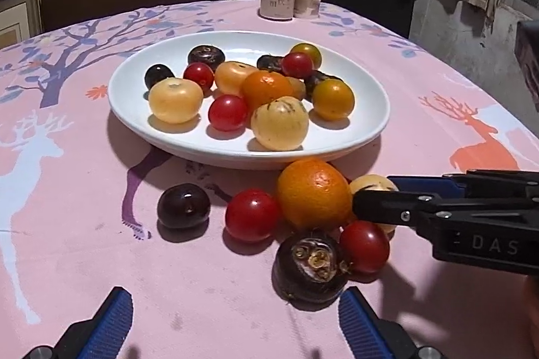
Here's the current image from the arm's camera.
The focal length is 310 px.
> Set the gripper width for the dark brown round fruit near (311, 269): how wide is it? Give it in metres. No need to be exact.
~0.04 m
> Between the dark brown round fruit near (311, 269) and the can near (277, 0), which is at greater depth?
The can
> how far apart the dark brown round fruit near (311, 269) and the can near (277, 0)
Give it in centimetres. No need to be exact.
~54 cm
